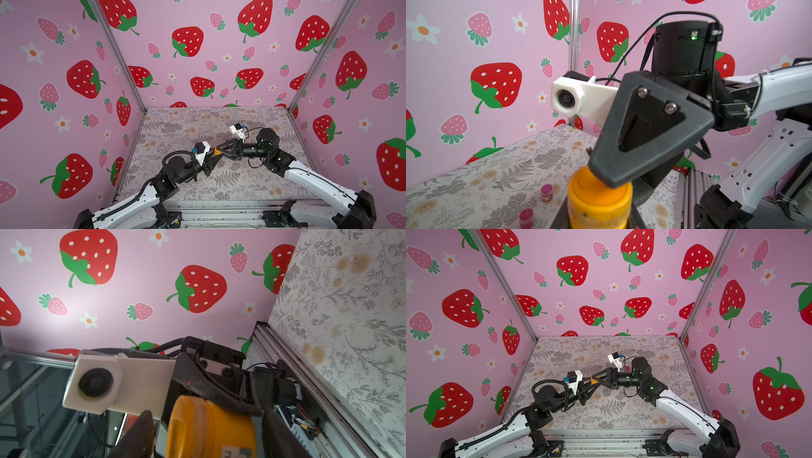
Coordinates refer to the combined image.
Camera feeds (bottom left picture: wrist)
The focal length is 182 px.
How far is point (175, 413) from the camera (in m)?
0.09
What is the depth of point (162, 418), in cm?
15.2
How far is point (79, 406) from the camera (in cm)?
11.9
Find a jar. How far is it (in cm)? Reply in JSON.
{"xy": [211, 440], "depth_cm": 7.6}
